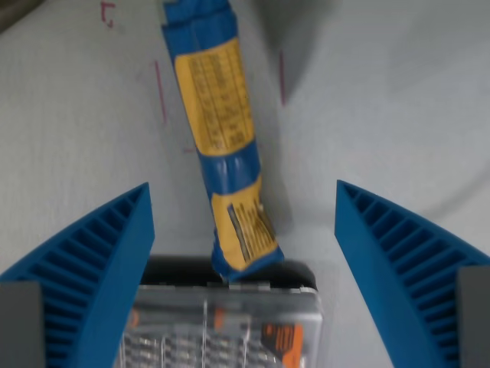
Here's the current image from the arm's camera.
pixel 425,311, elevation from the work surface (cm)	17.1
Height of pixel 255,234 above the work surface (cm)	3.0
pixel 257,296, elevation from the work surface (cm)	1.7
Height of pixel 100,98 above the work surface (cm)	0.0
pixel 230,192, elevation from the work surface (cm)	3.4
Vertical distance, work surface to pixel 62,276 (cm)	16.2
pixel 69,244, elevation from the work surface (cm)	15.2
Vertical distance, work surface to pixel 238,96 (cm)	3.2
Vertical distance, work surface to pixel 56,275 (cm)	16.2
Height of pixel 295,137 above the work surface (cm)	0.0
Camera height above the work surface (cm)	24.9
